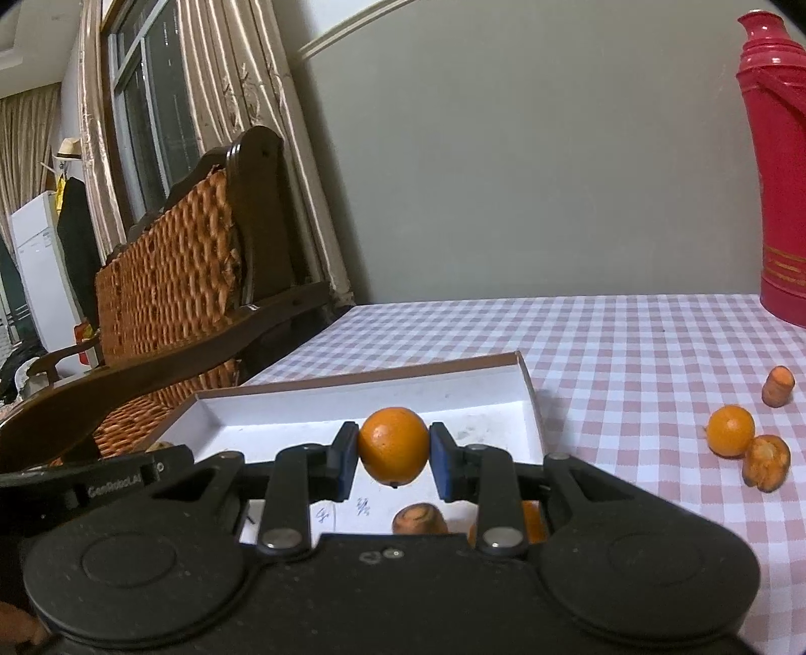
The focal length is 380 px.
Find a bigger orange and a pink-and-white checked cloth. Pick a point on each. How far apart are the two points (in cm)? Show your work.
Bigger orange: pixel (393, 440), depth ~ 12.8 cm
Pink-and-white checked cloth: pixel (630, 376), depth ~ 27.9 cm
Difference across the image ~ 20.6 cm
Depth difference = 27.9 - 12.8 = 15.1 cm
Total distance = sqrt(difference across the image**2 + depth difference**2) = sqrt(20.6**2 + 15.1**2) = 25.5 cm
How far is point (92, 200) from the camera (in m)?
1.426
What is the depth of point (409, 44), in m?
0.479
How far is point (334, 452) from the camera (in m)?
0.108
